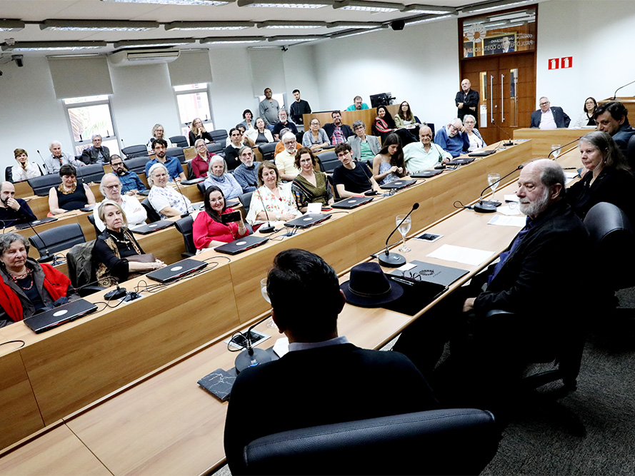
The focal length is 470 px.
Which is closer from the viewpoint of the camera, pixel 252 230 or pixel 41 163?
pixel 252 230

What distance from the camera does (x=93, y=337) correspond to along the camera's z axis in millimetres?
2244

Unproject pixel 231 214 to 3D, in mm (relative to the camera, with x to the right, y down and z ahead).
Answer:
(-628, -173, 3415)

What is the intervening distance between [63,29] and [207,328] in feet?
21.7

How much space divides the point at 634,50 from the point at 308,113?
697 cm

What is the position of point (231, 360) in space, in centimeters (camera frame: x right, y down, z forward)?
(-35, 50, 188)

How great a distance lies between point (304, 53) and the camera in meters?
14.3

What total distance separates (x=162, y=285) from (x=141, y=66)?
10430mm

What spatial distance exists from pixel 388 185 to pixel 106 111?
9.15m

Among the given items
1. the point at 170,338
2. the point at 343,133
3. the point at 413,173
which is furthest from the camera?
the point at 343,133

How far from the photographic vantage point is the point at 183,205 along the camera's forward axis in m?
5.23

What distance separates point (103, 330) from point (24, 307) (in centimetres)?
100

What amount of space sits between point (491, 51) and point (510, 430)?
10261 mm

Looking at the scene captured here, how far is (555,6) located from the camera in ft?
31.2

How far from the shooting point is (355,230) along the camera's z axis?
12.6 ft

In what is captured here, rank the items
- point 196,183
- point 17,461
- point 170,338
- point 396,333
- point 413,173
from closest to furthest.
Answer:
1. point 17,461
2. point 396,333
3. point 170,338
4. point 413,173
5. point 196,183

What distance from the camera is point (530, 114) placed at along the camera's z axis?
10.5 meters

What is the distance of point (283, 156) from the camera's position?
6550mm

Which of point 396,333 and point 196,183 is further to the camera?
point 196,183

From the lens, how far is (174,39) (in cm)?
939

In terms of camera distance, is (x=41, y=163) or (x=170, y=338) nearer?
(x=170, y=338)

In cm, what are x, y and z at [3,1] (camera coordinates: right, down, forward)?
(-341, -257, 502)

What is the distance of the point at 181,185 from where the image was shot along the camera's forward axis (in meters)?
6.08
